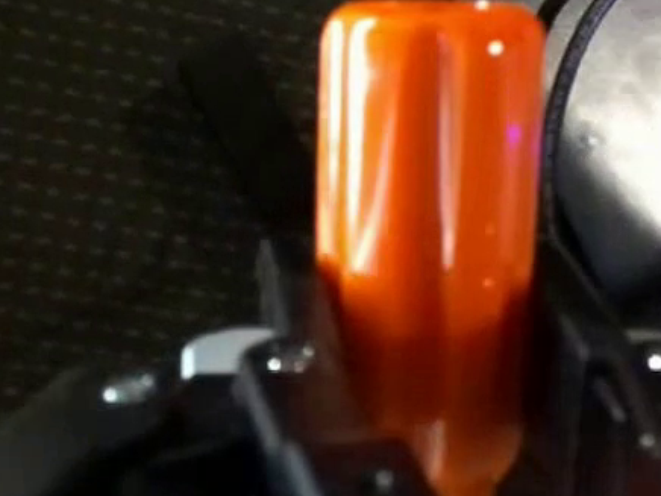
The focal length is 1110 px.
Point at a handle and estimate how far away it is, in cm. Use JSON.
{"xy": [429, 179], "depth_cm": 14.3}
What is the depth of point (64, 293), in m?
1.100
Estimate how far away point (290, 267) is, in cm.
15.5
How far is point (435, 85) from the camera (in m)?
0.142
